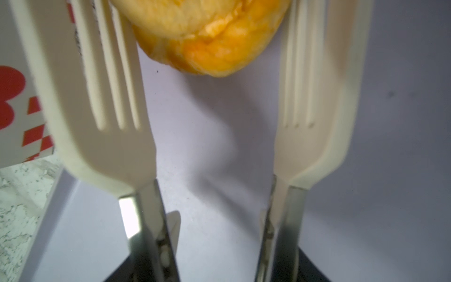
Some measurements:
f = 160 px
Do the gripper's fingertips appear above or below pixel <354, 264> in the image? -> above
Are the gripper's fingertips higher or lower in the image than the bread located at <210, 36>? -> lower
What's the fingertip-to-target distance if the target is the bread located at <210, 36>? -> 93 millimetres
